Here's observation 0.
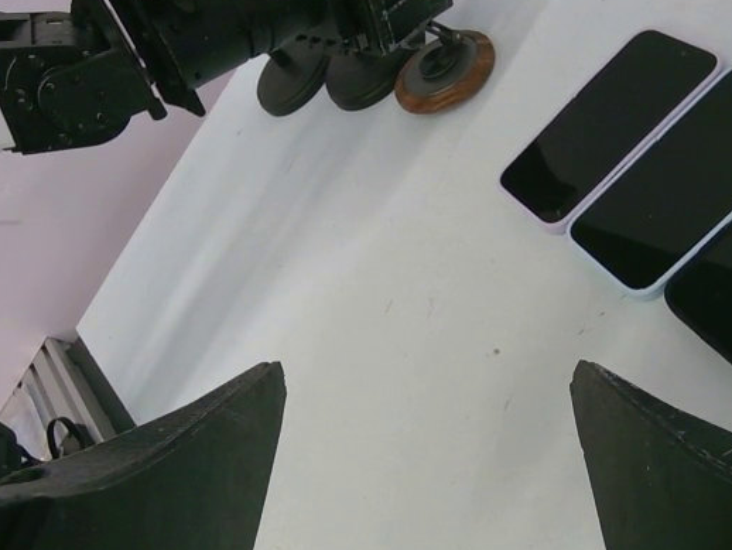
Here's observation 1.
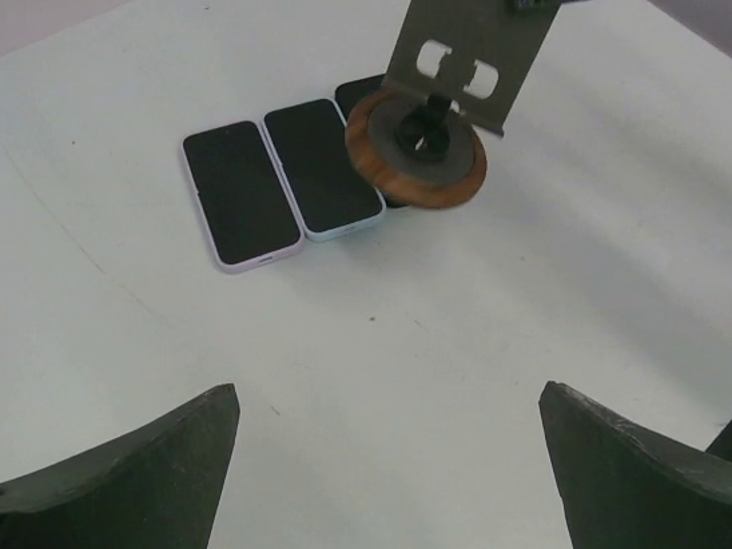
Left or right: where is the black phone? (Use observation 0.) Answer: right
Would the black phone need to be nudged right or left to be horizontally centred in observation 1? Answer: right
